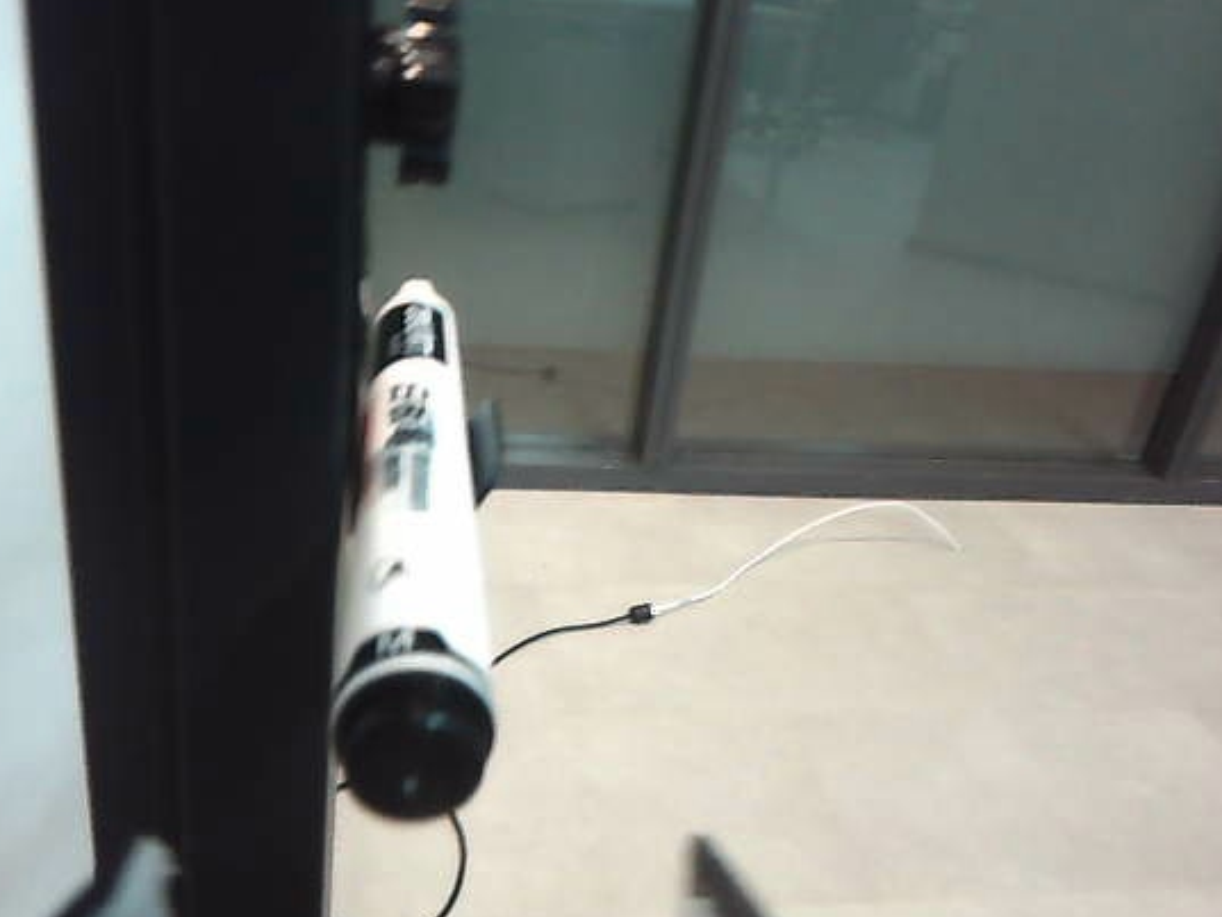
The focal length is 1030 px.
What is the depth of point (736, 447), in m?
1.88
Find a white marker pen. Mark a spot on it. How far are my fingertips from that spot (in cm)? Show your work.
Where the fingertips would meet: pixel (426, 852), depth: about 9.6 cm
White marker pen: pixel (415, 567), depth: about 11.0 cm
Forward = object depth - fingertip depth = 11.0 - 9.6 = 1.4 cm
Right of the fingertips: about -0.2 cm
Down from the fingertips: about -2.5 cm
Total distance = sqrt(forward^2 + right^2 + down^2) = sqrt(1.4^2 + (-0.2)^2 + (-2.5)^2) = 2.9 cm
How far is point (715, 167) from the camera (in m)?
1.60
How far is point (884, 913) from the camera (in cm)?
116.6
